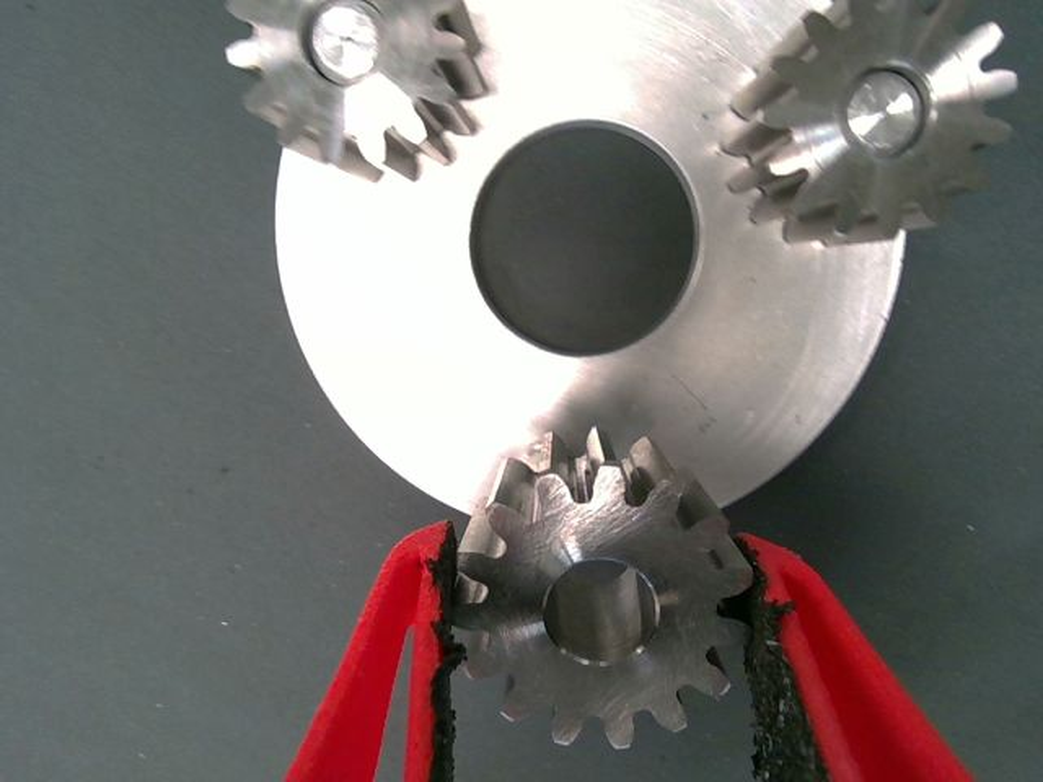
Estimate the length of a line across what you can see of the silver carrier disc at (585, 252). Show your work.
Physical size ≈ 13.6 cm
Opposite edges: (281, 262), (904, 242)
Apparent size = √((904 - 281)² + (262 - 242)²) = 623 px
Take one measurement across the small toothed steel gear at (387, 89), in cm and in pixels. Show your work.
Physical size ≈ 4.4 cm
Opposite edges: (253, 89), (484, 89)
Apparent size = 484 - 253 = 231 px
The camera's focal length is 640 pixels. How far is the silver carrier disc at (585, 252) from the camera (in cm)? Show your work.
Distance from the camera = focal length · physical size / apparent size = 640 · 13.6 / 623 = 14.0 cm
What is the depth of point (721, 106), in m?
0.131
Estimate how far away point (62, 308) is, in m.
0.150
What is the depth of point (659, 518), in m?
0.083
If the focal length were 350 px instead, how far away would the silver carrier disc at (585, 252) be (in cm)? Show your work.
Distance from the camera = focal length · physical size / apparent size = 350 · 13.6 / 623 = 7.6 cm
